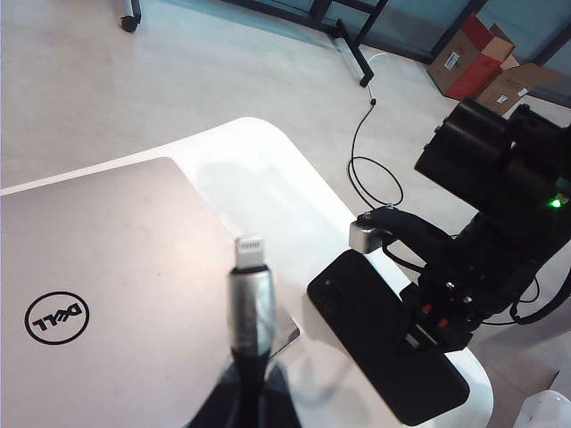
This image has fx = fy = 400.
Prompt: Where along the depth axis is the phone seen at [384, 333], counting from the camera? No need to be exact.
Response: It's about 37 cm away.

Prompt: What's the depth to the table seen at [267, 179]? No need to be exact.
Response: It's 50 cm away.

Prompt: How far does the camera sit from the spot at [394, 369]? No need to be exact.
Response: I'd say 37 cm.

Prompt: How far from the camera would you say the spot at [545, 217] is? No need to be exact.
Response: Depth: 25 cm.

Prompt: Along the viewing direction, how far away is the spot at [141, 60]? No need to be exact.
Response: It's about 161 cm away.

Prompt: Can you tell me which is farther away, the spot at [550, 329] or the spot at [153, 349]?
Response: My answer is the spot at [550, 329].

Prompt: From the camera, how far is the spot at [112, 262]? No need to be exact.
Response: Depth: 33 cm.

